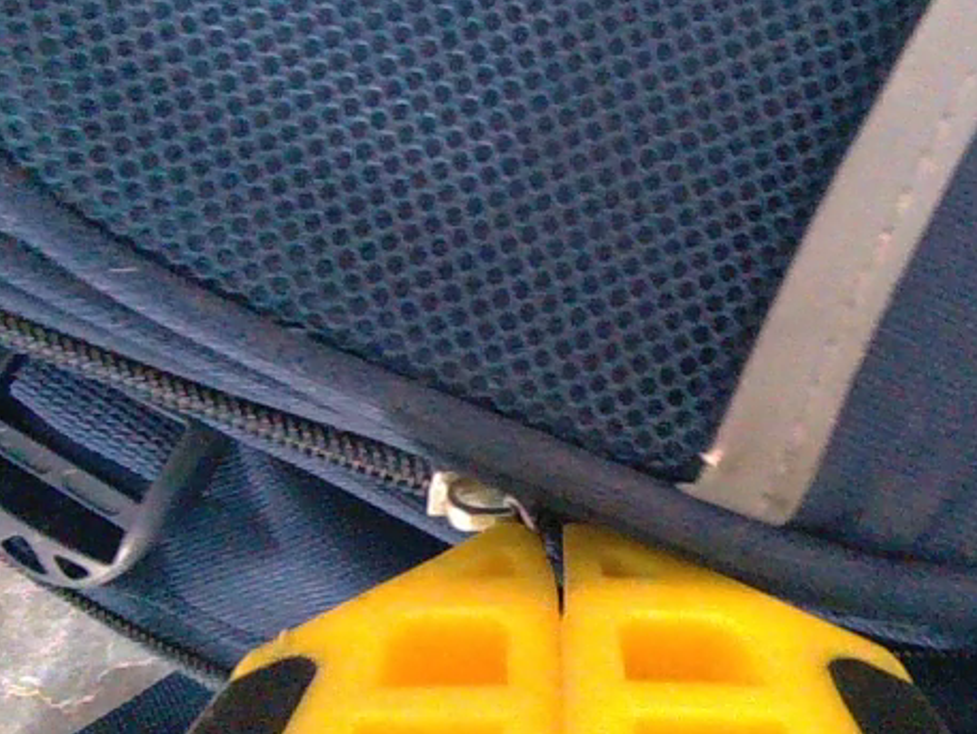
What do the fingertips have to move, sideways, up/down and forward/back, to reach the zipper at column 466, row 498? left: 0.5 inches, up: 0.4 inches and back: 0.0 inches
